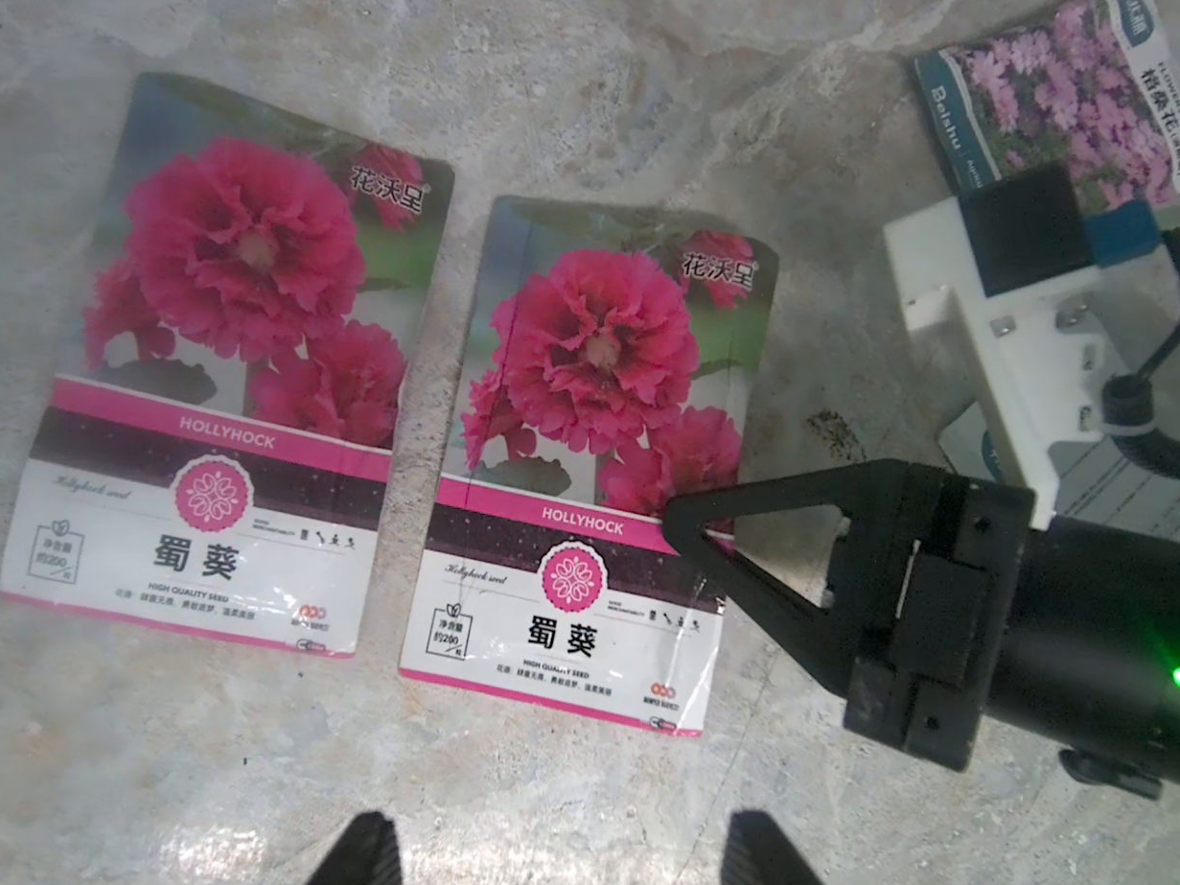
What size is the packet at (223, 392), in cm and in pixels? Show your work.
Actual size: about 17.6 cm
Edge pixels: (173, 629), (283, 111)
Size in pixels = sqrt((283 - 173)^2 + (629 - 111)^2) = 530 px
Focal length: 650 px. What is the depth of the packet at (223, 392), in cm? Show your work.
Depth = focal length * actual size / size in pixels = 650 * 17.6 / 530 = 21.6 cm
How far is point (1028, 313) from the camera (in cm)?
17.6
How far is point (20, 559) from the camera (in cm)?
20.9
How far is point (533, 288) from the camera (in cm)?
25.2
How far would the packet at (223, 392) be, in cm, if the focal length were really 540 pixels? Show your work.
Depth = focal length * actual size / size in pixels = 540 * 17.6 / 530 = 17.9 cm
